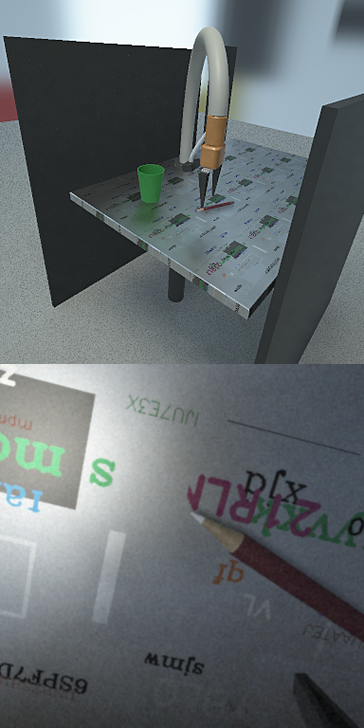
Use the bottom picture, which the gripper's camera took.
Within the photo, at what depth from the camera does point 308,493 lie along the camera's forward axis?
0.141m

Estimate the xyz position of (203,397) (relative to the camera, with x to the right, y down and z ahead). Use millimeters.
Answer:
(8, -52, 131)

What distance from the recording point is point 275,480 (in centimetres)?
13.9

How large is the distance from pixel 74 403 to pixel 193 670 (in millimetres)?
117

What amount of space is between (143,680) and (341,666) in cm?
8.6

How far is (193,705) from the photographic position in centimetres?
16.6

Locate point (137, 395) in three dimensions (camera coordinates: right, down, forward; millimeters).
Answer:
(-15, -53, 130)

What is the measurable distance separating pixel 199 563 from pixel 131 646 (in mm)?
47

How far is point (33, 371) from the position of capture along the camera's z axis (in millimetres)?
127

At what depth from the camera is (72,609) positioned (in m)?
0.152

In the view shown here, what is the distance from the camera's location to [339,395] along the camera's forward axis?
13.2cm

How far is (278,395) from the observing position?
0.131m

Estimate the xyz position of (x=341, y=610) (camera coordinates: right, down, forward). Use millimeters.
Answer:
(61, 25, 144)

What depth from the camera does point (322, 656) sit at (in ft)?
0.526

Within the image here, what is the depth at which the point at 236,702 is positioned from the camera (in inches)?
6.53
